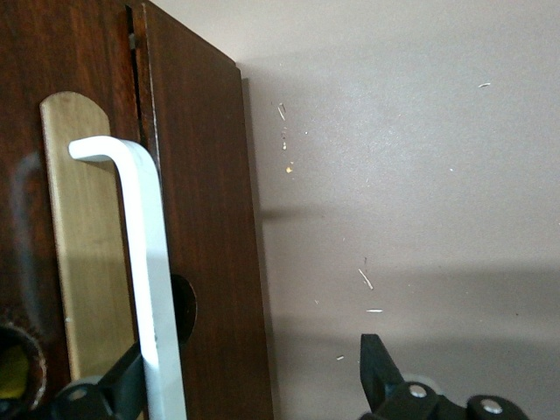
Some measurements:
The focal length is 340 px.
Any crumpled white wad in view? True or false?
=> false
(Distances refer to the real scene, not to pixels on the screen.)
Any idea how far the point at <482, 122> is from the point at <505, 24>? Answer in a sentence.
=> The Euclidean distance from the point at <482, 122> to the point at <505, 24> measures 5.8 cm.
Point to a brass plate.
=> <84, 245>
